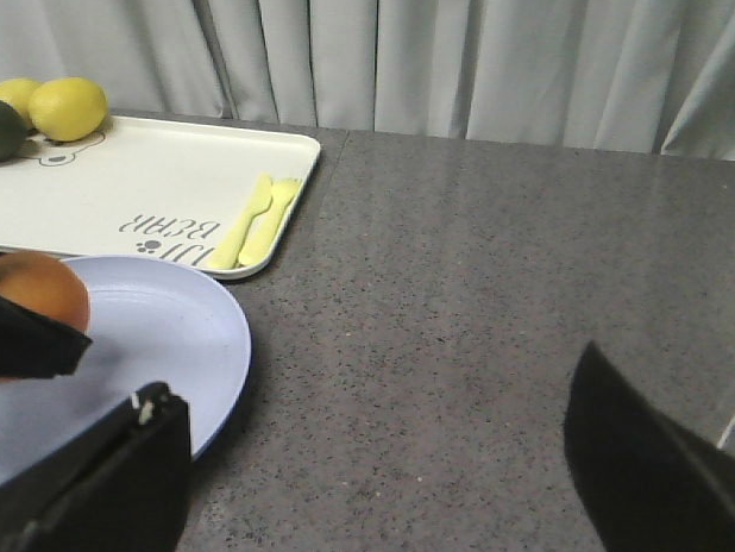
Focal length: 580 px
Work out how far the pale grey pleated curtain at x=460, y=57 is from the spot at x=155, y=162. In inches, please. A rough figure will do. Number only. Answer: 14
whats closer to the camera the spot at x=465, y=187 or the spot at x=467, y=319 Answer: spot at x=467, y=319
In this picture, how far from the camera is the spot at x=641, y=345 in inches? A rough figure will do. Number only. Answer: 17
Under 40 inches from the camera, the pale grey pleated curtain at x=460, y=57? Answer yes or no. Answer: yes
